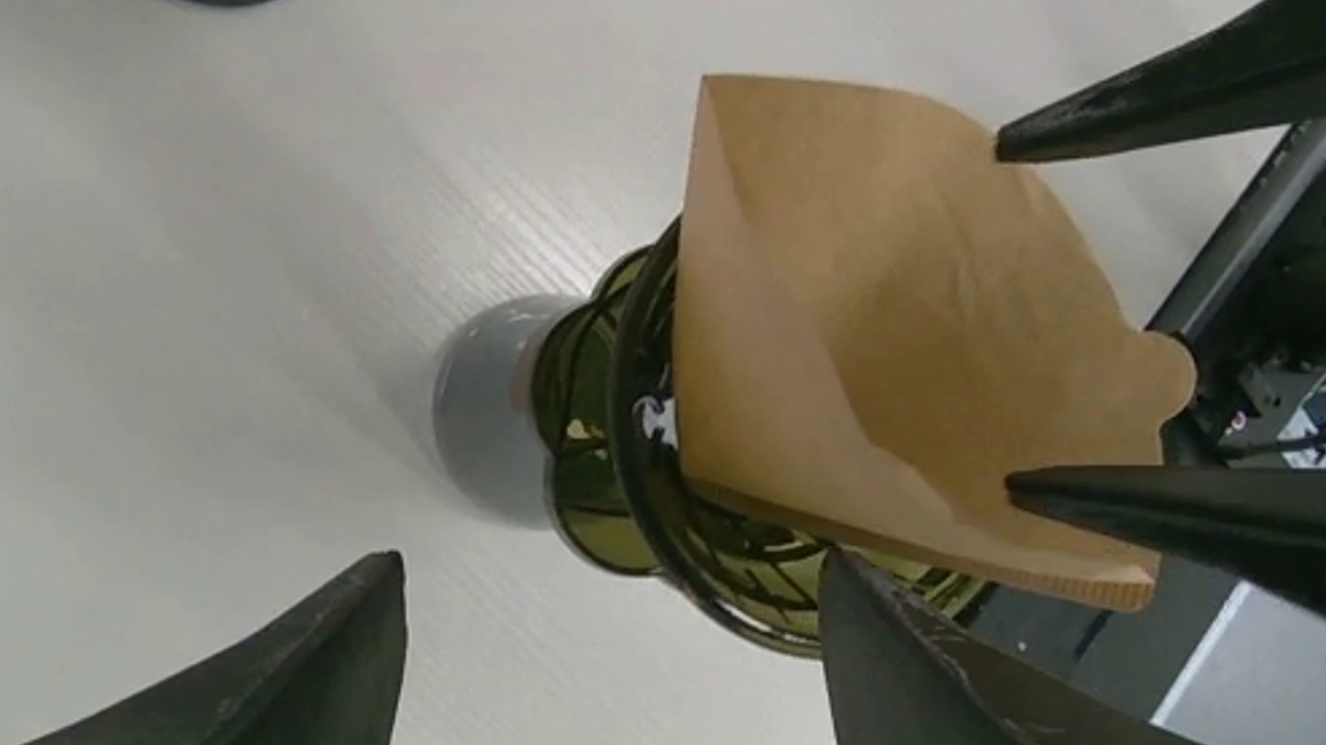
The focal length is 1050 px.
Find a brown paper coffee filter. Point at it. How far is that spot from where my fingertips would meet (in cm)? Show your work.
Where the fingertips would meet: at (607, 566), depth: about 14.9 cm
Brown paper coffee filter: at (902, 332), depth: about 19.8 cm
Forward = object depth - fingertip depth = 19.8 - 14.9 = 4.9 cm
Right of the fingertips: about 5.5 cm
Down from the fingertips: about -3.8 cm
Straight-line distance = sqrt(forward^2 + right^2 + down^2) = sqrt(4.9^2 + 5.5^2 + (-3.8)^2) = 8.3 cm
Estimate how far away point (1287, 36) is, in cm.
12.2
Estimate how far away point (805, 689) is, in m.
0.450
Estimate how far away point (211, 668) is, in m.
0.100
